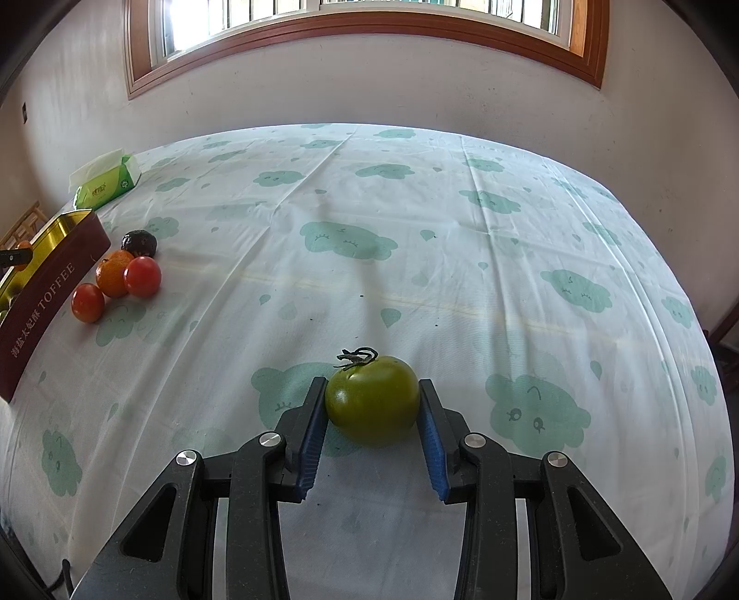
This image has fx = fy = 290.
[request] Need to know how much deeper pixel (220, 117) is than pixel (562, 251).
[reply] 0.429 m
[request] Need to know how much deeper pixel (511, 90) is than pixel (188, 367).
[reply] 0.334 m
[request] Need to know how much deeper pixel (495, 351) is than pixel (471, 451).
[reply] 0.074 m
[request] Compute the depth of pixel (263, 249) in camera coordinates.
[reply] 0.196 m
